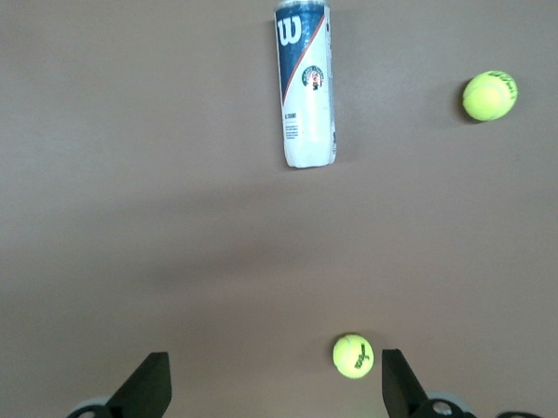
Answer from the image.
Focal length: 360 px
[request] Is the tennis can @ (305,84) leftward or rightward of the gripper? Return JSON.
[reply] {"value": "right"}
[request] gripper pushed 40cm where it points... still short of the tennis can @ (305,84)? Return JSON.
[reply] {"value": false}
